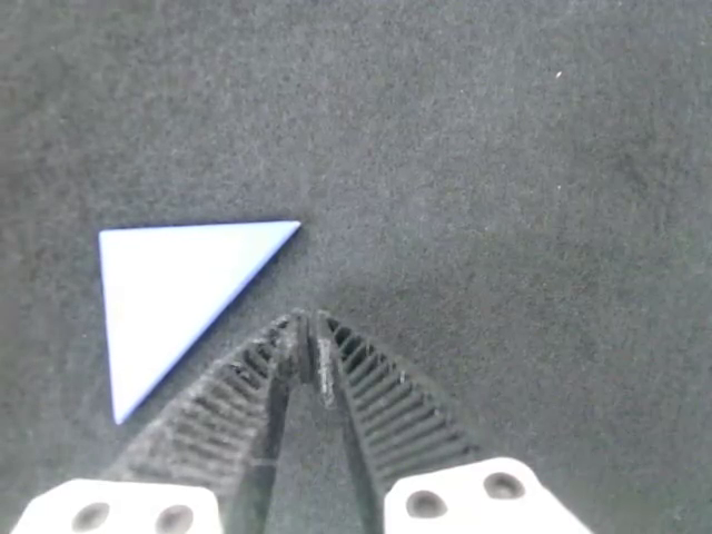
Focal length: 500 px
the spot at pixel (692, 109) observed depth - 0.15 metres.
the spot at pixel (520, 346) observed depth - 0.15 metres.
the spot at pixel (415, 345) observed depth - 0.14 metres.
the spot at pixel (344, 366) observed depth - 0.11 metres.
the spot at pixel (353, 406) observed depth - 0.10 metres.
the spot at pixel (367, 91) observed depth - 0.14 metres.
